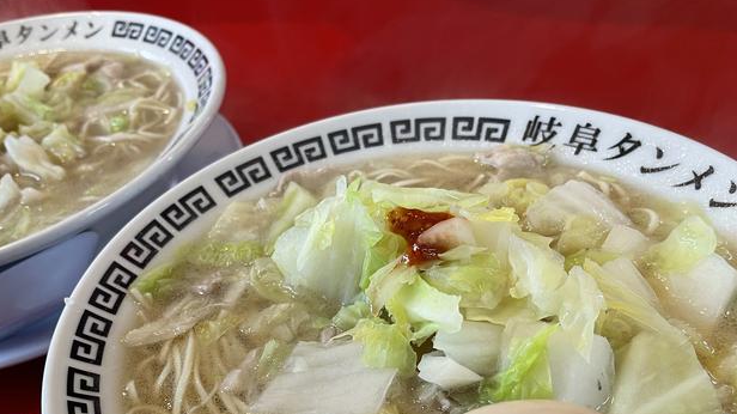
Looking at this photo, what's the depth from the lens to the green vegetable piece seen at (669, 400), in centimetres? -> 26.1 cm
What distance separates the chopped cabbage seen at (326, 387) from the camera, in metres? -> 0.289 m
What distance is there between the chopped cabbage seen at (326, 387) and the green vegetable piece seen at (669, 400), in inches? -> 3.3 in
